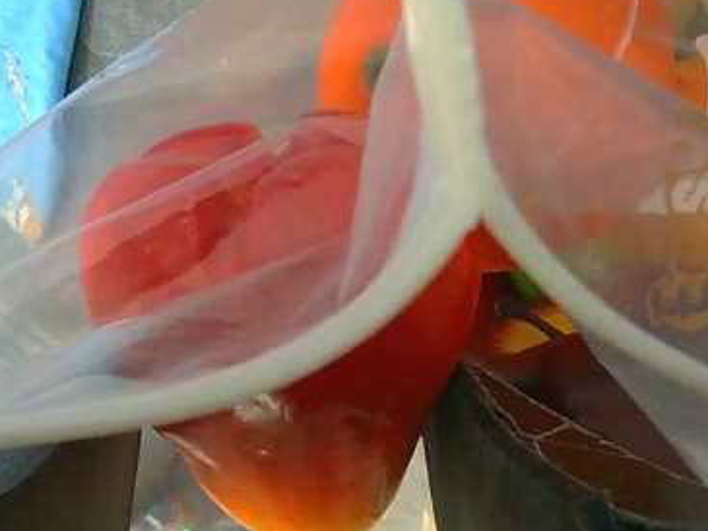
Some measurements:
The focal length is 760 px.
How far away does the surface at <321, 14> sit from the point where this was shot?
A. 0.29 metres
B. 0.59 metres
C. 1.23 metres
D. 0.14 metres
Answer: A
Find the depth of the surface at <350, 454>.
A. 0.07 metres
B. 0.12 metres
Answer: B
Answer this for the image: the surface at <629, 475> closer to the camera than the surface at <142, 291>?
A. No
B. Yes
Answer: B
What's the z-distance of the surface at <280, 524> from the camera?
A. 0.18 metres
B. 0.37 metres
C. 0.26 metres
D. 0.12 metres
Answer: D
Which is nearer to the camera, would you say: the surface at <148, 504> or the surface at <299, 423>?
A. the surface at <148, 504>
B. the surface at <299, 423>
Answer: B
